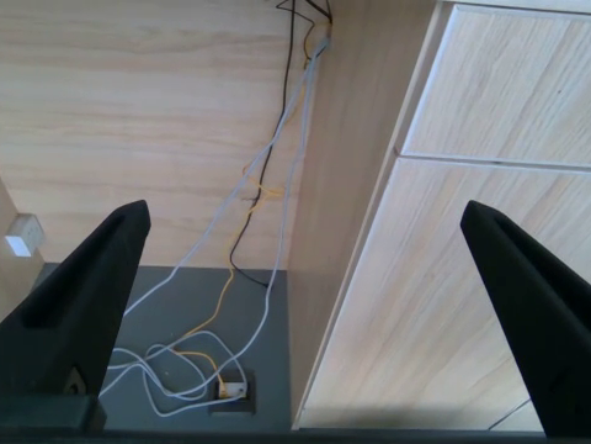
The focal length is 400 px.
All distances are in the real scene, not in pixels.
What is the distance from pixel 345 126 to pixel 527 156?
0.257 meters

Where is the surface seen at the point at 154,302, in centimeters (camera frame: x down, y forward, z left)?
(23.9, 117.7, 41.2)

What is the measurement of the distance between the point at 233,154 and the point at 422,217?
614mm

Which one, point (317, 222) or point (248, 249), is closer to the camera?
point (317, 222)

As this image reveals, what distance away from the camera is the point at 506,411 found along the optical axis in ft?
2.689

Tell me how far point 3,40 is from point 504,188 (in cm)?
91.6

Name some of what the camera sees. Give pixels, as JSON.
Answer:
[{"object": "floor cables", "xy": [193, 358]}]

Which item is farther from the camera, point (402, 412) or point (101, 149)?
point (101, 149)

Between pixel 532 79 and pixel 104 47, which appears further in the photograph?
pixel 104 47

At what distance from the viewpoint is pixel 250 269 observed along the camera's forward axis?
1274 millimetres

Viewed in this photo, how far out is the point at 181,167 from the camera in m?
1.004

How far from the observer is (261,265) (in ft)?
4.150

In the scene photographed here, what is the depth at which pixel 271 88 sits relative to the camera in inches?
34.15

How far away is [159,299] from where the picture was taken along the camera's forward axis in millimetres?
1184

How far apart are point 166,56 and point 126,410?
83.6 centimetres

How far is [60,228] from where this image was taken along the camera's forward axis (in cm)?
113.8

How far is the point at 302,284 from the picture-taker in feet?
3.026

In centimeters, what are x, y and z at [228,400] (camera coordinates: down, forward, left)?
(45.5, 102.4, 17.1)
